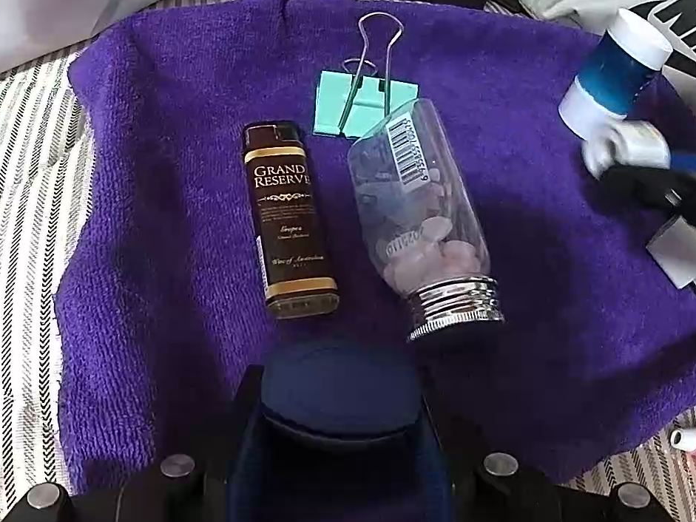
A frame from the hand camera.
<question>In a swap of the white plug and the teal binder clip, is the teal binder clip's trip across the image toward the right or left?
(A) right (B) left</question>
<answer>(A) right</answer>
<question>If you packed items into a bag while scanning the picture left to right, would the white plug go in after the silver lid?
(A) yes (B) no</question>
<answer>(A) yes</answer>
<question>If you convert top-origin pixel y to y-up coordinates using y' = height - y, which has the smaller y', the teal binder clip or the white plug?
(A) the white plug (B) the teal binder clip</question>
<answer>(A) the white plug</answer>
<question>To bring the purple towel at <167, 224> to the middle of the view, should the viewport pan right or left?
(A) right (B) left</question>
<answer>(B) left</answer>
